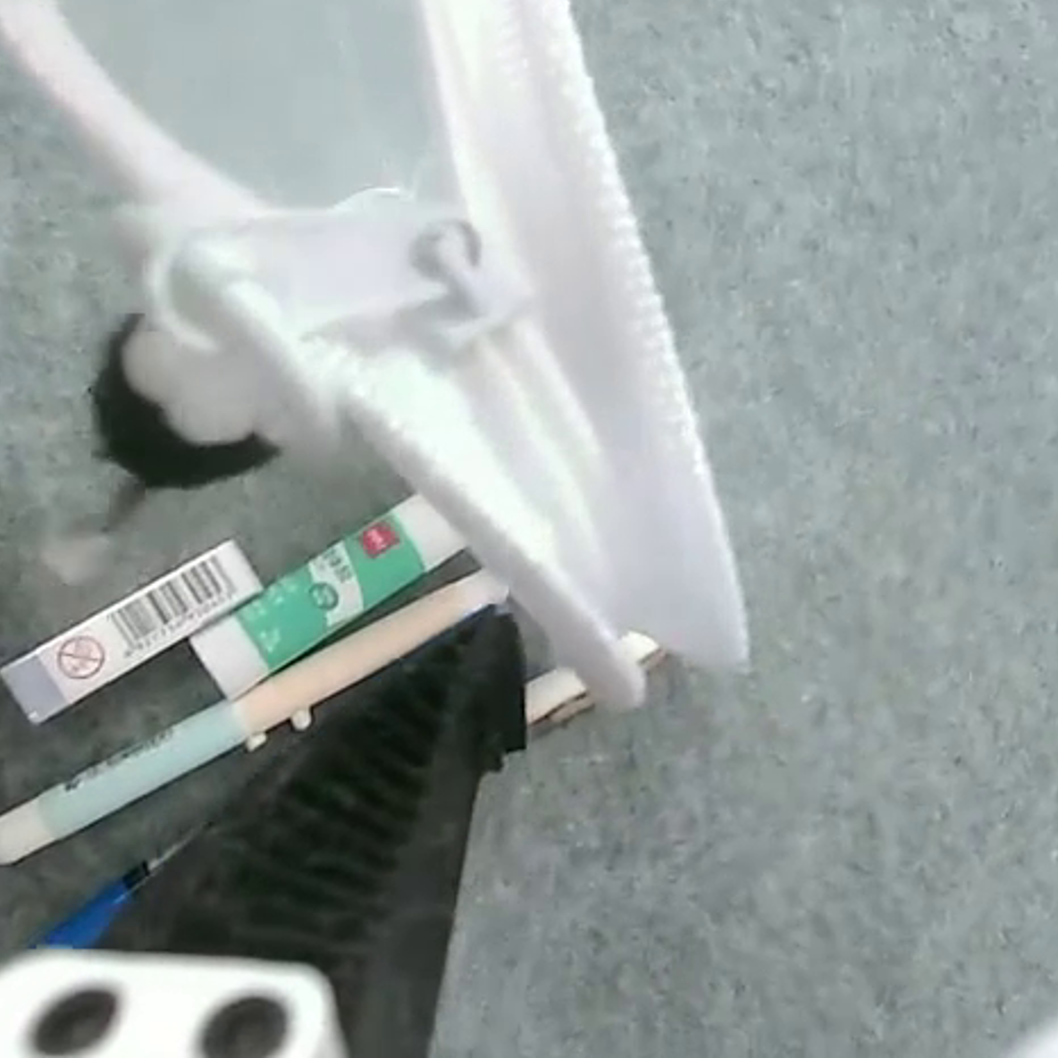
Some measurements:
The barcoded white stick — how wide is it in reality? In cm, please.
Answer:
about 1.5 cm
